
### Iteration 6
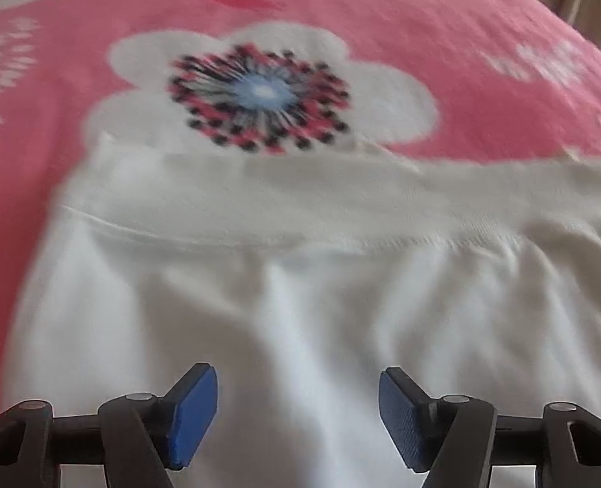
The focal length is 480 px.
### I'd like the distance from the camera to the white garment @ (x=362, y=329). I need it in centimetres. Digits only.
20.3

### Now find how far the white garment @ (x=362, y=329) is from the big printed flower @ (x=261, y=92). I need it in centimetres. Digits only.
19.8

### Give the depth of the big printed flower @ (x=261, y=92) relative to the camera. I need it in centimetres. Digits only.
33.0

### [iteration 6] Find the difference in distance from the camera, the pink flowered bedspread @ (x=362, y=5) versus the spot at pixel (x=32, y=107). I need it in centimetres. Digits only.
17.5


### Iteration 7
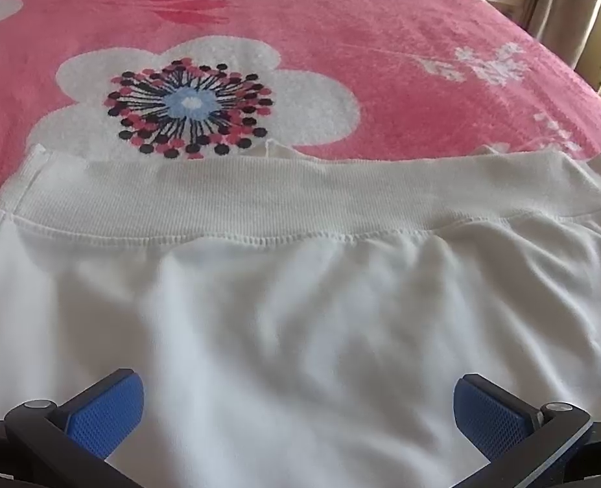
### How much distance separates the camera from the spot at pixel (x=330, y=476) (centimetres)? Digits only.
17.4

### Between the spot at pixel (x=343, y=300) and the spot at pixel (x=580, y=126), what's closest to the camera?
spot at pixel (x=343, y=300)

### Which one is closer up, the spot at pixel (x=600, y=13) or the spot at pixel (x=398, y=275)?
spot at pixel (x=398, y=275)


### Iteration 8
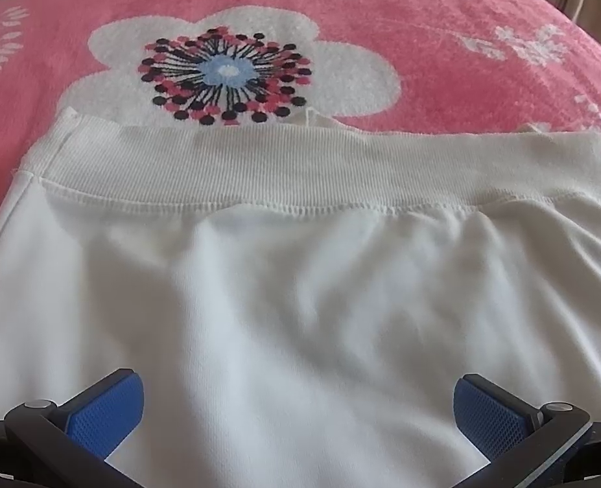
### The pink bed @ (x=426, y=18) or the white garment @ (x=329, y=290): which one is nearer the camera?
white garment

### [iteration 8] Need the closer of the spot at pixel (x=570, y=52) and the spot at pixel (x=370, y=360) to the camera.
spot at pixel (x=370, y=360)


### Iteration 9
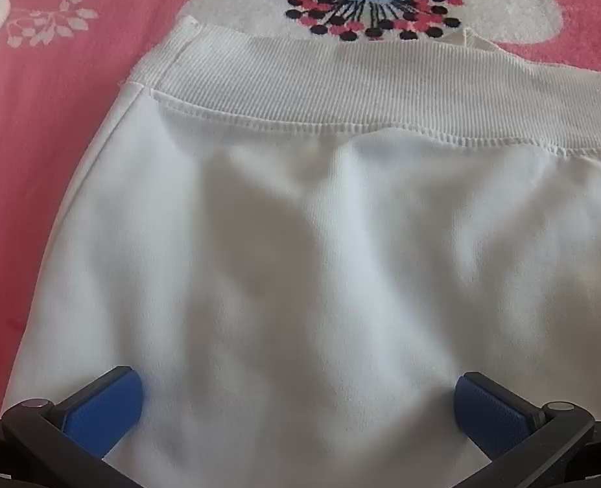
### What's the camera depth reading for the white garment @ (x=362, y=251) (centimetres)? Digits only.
16.0

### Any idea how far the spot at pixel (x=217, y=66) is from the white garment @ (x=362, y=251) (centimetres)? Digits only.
11.6

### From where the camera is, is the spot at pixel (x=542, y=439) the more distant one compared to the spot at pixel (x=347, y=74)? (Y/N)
N.

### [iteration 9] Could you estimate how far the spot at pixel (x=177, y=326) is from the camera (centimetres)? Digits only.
15.3

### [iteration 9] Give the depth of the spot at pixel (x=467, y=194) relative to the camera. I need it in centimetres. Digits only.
17.6


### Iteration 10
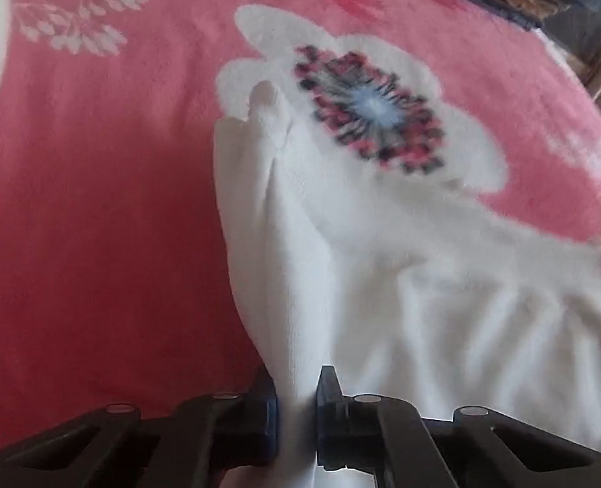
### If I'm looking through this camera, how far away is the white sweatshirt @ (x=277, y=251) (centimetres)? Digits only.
15.4

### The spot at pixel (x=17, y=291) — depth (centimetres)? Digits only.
16.6

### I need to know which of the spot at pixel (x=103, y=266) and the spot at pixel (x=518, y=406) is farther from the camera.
spot at pixel (x=518, y=406)

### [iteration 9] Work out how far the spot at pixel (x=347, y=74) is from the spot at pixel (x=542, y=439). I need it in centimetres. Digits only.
18.0

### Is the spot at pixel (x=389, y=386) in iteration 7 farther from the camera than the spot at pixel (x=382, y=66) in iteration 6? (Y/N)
N.

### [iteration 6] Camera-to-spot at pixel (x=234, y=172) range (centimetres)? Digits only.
25.3

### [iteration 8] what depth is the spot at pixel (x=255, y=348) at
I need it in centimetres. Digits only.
19.3

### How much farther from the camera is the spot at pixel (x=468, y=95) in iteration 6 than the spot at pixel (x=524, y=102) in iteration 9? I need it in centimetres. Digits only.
15.6

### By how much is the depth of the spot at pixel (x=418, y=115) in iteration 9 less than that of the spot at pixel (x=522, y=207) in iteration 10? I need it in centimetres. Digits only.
15.9

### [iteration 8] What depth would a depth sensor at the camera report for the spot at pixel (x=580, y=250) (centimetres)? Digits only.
23.3

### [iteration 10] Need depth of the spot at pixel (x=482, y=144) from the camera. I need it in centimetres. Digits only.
39.0

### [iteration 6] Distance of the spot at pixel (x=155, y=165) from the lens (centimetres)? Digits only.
24.3

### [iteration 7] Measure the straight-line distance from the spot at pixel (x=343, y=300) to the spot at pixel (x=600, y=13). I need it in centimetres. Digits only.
184.9

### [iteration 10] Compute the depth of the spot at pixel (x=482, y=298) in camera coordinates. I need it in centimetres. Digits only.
26.4

